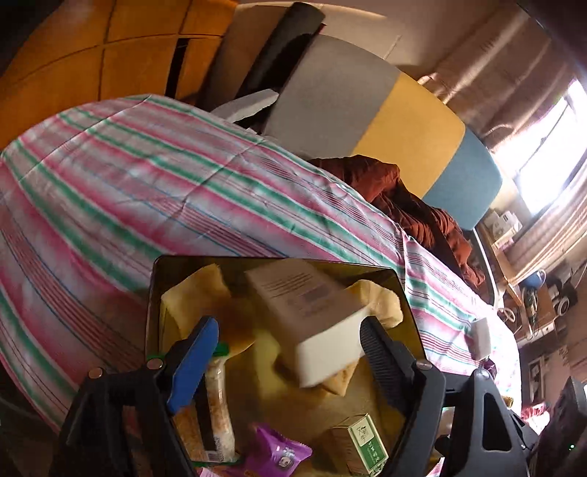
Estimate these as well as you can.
In the real world, how wide is the box at (314, 323)? -> 71 millimetres
Can you estimate how far the red cloth at (376, 179) is from the striped cloth at (109, 186)? -> 560 millimetres
Looking at this photo, what's the depth of the box at (314, 323)? -> 156 millimetres
